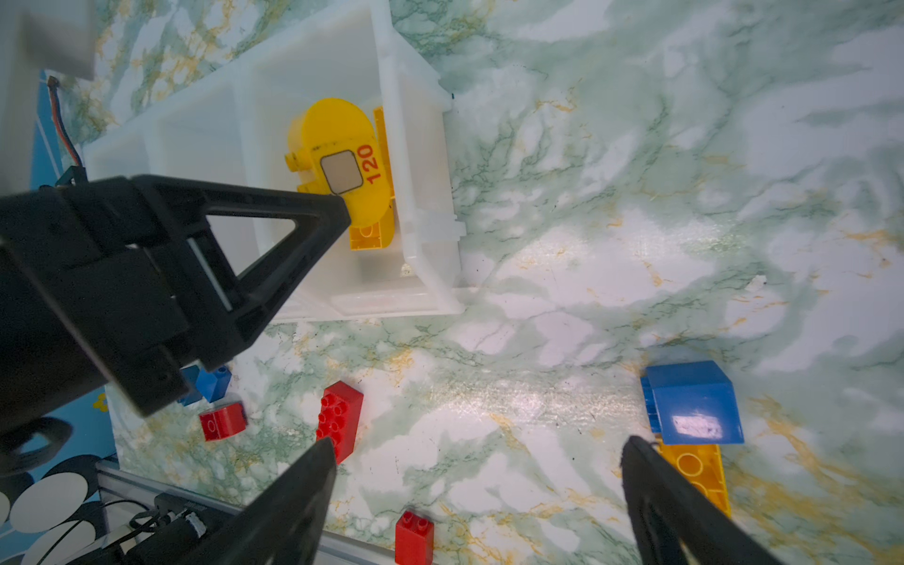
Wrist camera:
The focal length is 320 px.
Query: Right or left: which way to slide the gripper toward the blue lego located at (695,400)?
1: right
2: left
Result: 1
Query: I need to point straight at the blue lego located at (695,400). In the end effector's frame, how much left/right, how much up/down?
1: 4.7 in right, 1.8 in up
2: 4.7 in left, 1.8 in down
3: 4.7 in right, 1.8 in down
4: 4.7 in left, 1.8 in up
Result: 3
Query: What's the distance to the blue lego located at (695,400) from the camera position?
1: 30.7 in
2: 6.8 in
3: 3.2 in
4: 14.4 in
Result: 2
